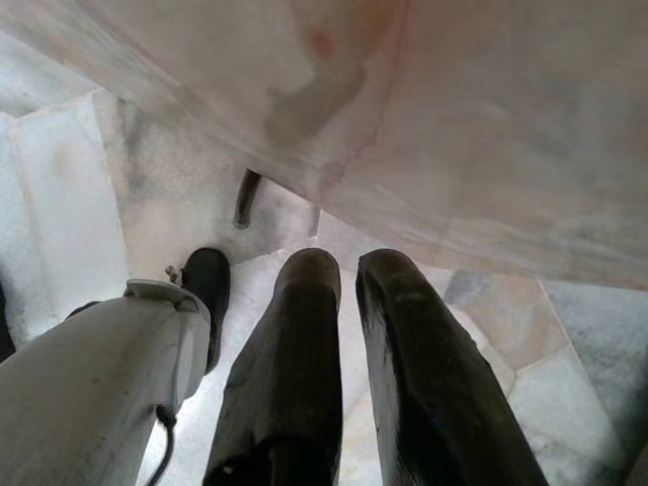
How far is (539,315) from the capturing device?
75.1cm

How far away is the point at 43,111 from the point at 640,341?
3.739 ft

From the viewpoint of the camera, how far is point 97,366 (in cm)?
19.6

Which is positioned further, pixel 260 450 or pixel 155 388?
pixel 155 388

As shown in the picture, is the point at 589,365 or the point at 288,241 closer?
the point at 288,241

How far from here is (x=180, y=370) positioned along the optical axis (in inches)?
11.19

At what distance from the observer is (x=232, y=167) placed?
25.69 inches

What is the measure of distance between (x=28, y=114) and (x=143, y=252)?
10.45 inches

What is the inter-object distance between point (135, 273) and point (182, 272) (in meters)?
0.079

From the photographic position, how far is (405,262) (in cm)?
9.4

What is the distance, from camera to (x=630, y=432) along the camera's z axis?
2.654 ft

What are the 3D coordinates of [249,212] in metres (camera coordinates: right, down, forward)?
(-0.120, -0.044, 0.664)

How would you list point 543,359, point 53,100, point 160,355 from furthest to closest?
point 543,359
point 53,100
point 160,355

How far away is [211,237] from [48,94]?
0.324 metres

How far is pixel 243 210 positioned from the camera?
0.656 m

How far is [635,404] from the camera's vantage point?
2.651 feet

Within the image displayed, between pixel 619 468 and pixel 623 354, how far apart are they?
22.8cm

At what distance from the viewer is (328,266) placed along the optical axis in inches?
3.60

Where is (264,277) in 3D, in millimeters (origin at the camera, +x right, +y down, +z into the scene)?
(-97, 65, 677)

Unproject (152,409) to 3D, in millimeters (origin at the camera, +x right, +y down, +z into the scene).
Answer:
(-97, 97, 231)

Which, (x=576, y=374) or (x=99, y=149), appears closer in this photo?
(x=99, y=149)

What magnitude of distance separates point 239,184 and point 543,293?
0.580 metres

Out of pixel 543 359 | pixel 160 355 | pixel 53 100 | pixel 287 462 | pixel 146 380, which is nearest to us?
pixel 287 462
